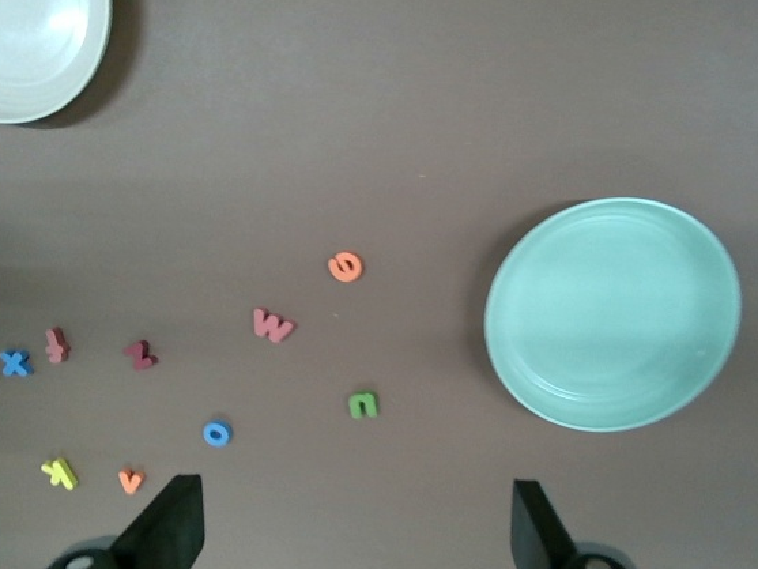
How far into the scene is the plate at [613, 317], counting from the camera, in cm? 44cm.
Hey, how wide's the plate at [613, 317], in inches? 8in.
